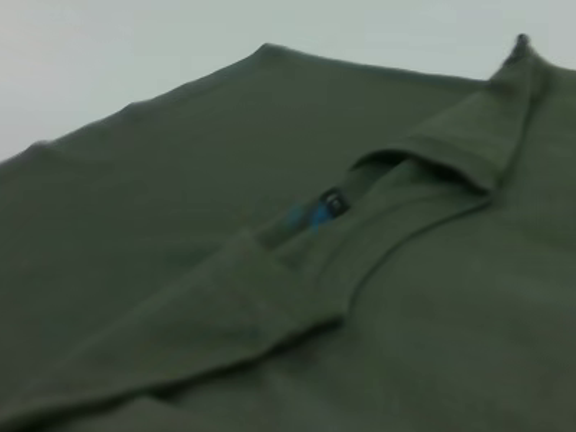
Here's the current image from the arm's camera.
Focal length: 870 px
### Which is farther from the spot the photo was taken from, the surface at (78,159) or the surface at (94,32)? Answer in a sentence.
Given the surface at (78,159) and the surface at (94,32), the farther one from the lens is the surface at (94,32).

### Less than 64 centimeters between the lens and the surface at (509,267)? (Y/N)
Y

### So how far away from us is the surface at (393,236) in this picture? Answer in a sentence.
The distance between the lens and the surface at (393,236) is 45.0 centimeters.

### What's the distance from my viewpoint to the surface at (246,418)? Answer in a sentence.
Looking through the camera, the surface at (246,418) is about 33.3 centimeters away.

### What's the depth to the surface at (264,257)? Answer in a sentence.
The distance from the camera to the surface at (264,257) comes out to 43.7 centimeters.

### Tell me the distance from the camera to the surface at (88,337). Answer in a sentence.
From where the picture was taken, the surface at (88,337) is about 38.1 centimeters away.

